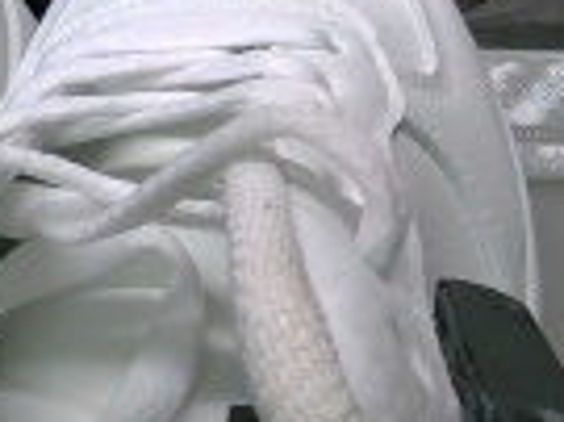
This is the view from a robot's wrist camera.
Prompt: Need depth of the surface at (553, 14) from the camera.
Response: That's 148 cm.

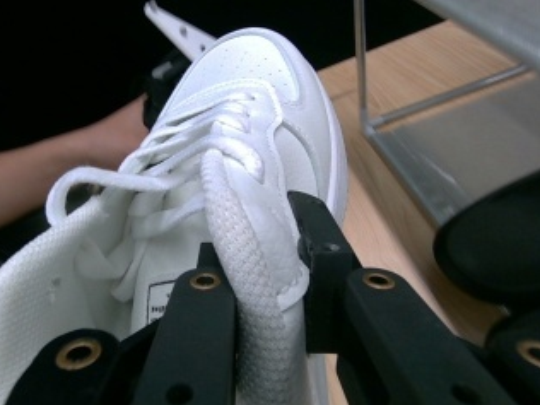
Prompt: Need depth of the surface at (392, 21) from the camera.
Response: That's 78 cm.

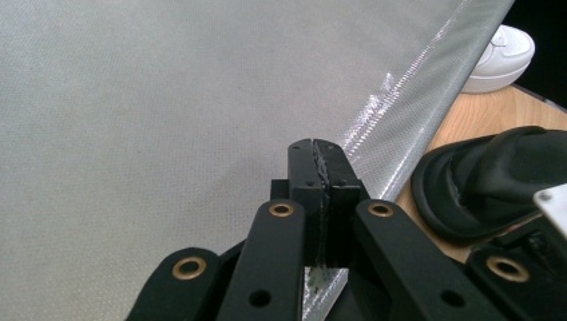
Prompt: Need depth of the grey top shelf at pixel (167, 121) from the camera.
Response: That's 12 cm.

